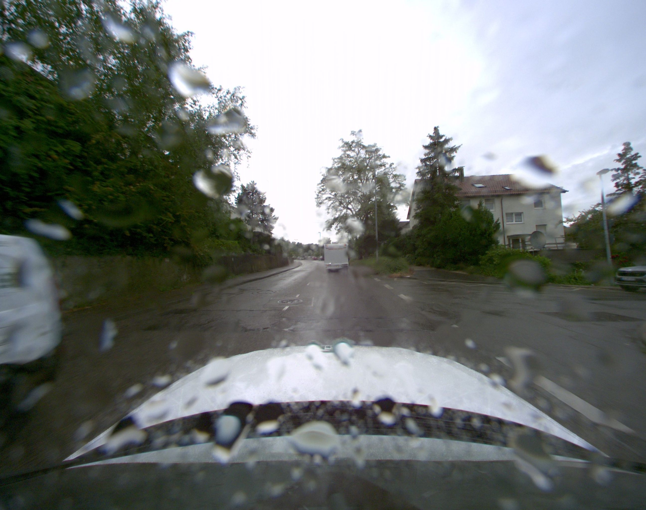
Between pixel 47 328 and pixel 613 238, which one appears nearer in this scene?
pixel 47 328

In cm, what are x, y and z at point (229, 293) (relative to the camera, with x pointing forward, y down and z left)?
(1069, 176, 435)

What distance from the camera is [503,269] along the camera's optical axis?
1469 centimetres

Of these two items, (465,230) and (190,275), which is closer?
(190,275)

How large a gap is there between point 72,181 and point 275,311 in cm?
667

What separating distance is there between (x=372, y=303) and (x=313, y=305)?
1.85 metres

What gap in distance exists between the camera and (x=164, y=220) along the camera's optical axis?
32.2 feet

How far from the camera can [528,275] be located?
13.6 meters

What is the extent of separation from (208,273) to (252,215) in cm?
1459

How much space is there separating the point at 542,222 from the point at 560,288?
21293mm

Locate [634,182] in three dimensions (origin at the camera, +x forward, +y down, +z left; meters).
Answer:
(13.78, -3.97, -17.49)

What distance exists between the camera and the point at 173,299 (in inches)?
335

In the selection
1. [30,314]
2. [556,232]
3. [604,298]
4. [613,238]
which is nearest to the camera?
[30,314]

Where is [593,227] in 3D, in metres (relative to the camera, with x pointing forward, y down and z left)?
(14.35, -1.52, -15.78)

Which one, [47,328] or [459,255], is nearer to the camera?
[47,328]

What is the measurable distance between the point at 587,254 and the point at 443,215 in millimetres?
8307

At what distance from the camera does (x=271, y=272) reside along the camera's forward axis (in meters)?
23.5

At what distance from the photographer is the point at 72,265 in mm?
2585

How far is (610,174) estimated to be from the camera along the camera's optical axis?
48.4 feet

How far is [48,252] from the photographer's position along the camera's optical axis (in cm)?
238

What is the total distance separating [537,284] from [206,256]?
57.3ft

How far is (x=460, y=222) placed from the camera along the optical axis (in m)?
17.0

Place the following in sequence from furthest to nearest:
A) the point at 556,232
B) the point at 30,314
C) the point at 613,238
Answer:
the point at 556,232 > the point at 613,238 > the point at 30,314
